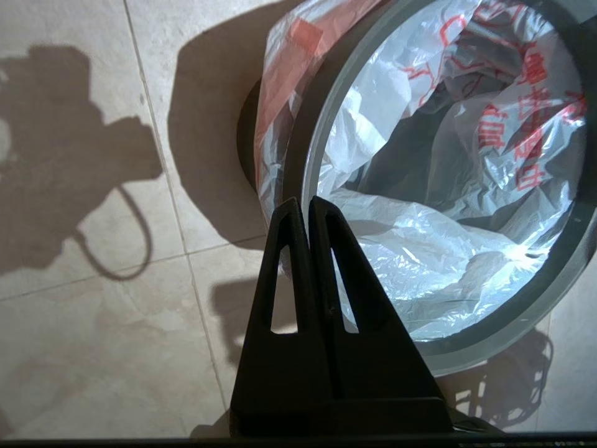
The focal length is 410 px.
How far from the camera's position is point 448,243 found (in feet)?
0.957

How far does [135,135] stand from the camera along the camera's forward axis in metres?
0.449

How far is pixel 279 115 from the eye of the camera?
213mm

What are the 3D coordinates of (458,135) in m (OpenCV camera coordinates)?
(0.127, -0.071, 0.333)

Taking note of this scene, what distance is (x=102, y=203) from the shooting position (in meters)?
0.453

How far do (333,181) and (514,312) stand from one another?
0.607 feet

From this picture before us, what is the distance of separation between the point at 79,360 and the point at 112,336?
0.052 metres

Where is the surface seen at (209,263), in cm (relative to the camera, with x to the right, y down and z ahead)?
(-11.7, 5.1, 51.8)

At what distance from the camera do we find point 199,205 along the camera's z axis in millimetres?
494

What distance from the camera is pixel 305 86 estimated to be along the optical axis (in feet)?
0.675

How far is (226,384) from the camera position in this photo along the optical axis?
0.590m

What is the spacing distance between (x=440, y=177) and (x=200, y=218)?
287mm

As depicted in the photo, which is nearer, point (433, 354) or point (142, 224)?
point (433, 354)

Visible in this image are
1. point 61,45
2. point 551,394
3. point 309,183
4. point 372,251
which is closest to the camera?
point 309,183

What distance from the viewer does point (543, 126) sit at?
11.64 inches

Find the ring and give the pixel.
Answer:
(313, 144)

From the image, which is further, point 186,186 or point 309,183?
point 186,186

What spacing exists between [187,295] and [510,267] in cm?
37.6
